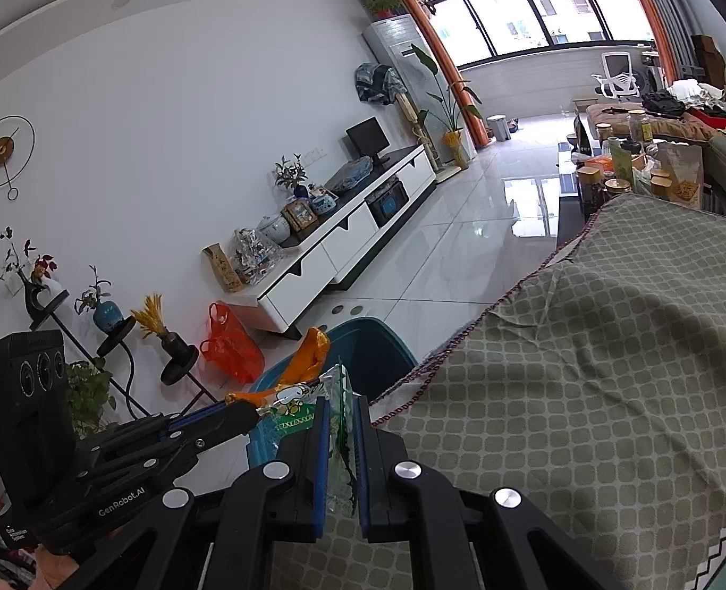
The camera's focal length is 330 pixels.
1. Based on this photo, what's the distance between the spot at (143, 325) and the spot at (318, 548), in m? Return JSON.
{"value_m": 1.49}
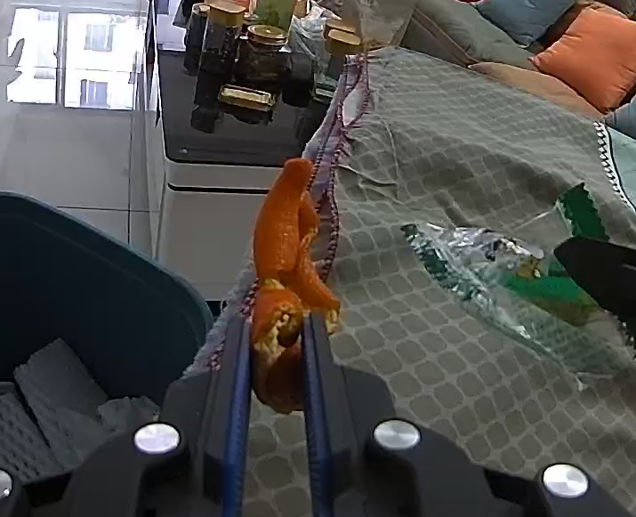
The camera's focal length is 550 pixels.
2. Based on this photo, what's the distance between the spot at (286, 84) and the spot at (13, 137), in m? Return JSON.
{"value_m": 0.85}
